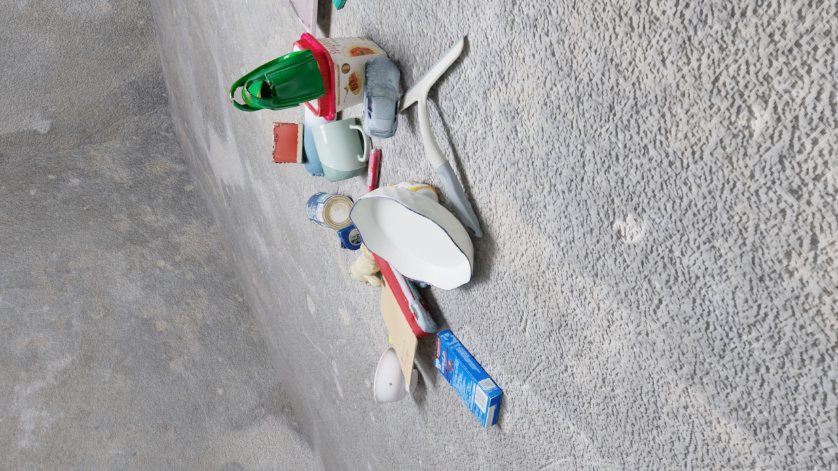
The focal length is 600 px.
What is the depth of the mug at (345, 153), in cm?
111.4
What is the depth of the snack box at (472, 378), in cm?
101.2
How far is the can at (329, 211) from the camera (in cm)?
129.7
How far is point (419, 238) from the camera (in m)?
0.874
